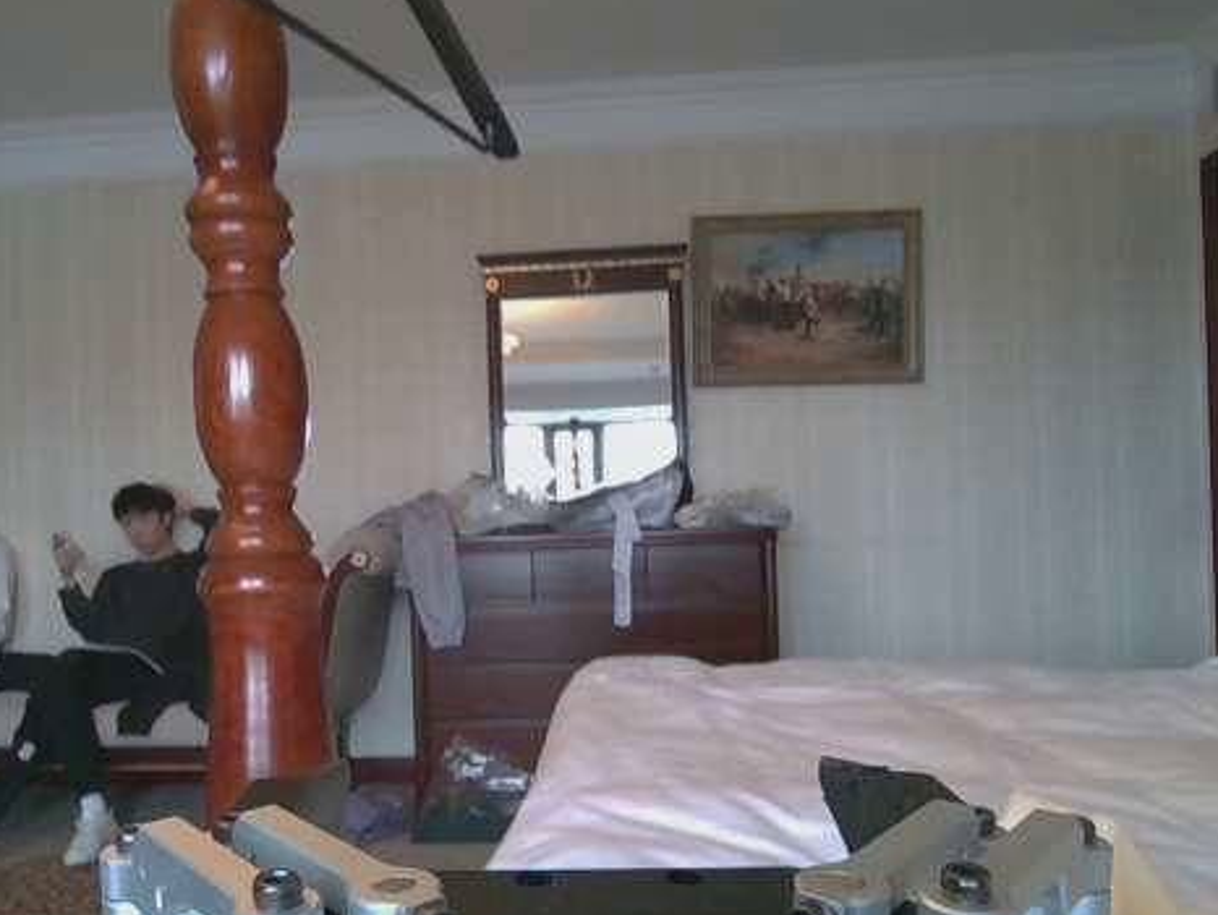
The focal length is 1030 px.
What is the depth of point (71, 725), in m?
3.01
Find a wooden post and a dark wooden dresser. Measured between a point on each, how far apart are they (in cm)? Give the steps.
Wooden post: pixel (262, 581), depth ≈ 70.8 cm
Dark wooden dresser: pixel (704, 584), depth ≈ 321.7 cm
Difference in the image plane ≈ 72.3 cm
Depth difference = 321.7 − 70.8 = 250.9 cm
Distance = √(difference in the image plane² + depth difference²) = √(72.3² + 250.9²) = 261.1 cm
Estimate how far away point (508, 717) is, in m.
3.26
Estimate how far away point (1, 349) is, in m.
3.92
